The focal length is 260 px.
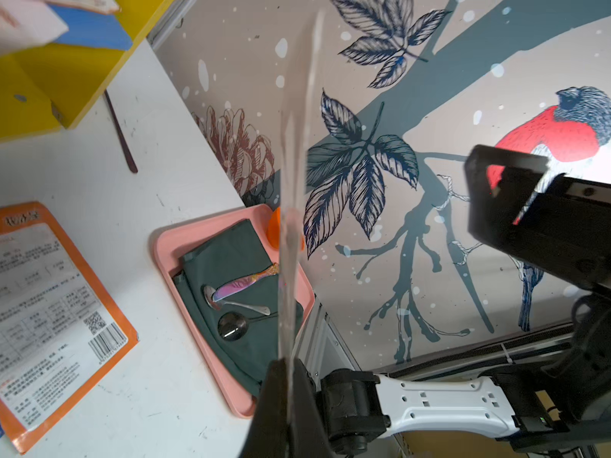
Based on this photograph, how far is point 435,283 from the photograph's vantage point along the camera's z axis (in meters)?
0.64

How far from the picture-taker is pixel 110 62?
10.03 inches

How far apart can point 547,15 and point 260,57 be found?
1.693 feet

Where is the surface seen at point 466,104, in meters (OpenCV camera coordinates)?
(0.307, -0.226, 0.518)

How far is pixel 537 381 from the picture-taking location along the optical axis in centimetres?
40.3

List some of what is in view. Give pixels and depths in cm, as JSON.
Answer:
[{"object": "iridescent-handled utensil", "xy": [244, 283], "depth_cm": 45.5}, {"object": "dark green cloth", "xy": [232, 254], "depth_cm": 46.2}, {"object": "orange-bordered packet", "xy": [22, 297], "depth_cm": 19.8}, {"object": "silver spoon", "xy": [232, 327], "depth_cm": 38.8}]

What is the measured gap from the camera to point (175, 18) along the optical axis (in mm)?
577

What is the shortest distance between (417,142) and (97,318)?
1.955ft

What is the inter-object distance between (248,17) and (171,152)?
13.33 inches

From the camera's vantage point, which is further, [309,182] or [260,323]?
[309,182]

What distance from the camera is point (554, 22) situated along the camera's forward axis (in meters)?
0.46

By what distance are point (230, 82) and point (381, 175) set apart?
0.41m

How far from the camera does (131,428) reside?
0.767 ft

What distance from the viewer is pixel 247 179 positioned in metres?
0.66

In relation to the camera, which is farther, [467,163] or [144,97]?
[144,97]

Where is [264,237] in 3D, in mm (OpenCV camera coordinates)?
(-97, 17, 594)

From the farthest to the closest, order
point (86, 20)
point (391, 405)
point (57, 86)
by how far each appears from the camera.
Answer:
1. point (391, 405)
2. point (57, 86)
3. point (86, 20)

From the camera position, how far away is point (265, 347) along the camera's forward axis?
427mm
